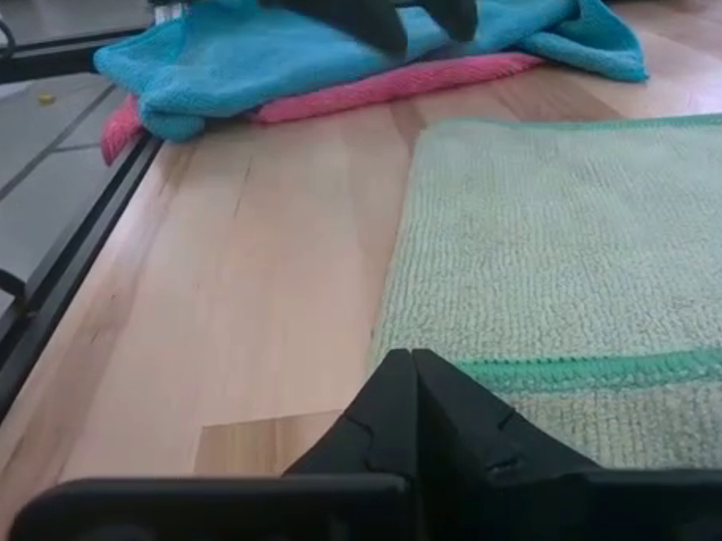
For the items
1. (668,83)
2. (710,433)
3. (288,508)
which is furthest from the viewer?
(668,83)

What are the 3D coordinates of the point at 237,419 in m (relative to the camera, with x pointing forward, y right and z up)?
(0.120, -0.029, -0.035)

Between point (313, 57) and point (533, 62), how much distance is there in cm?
13.9

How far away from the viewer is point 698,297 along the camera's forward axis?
13.8 centimetres

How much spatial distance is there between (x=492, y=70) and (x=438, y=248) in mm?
187

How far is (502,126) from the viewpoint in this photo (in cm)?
24.5

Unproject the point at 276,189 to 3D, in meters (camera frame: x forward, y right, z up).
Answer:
(0.219, -0.036, 0.034)

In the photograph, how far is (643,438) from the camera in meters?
0.104

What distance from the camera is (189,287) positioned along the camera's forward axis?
0.548 feet

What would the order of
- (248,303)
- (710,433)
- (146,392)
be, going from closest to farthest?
(710,433) < (146,392) < (248,303)

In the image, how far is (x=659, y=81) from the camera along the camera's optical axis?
0.277m

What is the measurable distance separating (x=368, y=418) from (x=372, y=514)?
38 millimetres

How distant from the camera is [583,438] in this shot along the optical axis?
0.349 ft

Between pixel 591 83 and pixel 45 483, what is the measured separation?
306 millimetres

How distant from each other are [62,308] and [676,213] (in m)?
0.206

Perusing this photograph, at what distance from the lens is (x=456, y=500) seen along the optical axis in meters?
0.070

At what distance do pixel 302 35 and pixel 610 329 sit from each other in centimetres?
26.1

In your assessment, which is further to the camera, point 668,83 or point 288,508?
point 668,83

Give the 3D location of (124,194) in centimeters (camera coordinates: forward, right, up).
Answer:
(23.0, -10.6, 3.4)

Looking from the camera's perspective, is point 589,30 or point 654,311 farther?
point 589,30

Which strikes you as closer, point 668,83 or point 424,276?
point 424,276

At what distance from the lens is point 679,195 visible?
0.181 meters

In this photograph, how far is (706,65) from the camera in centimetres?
28.9
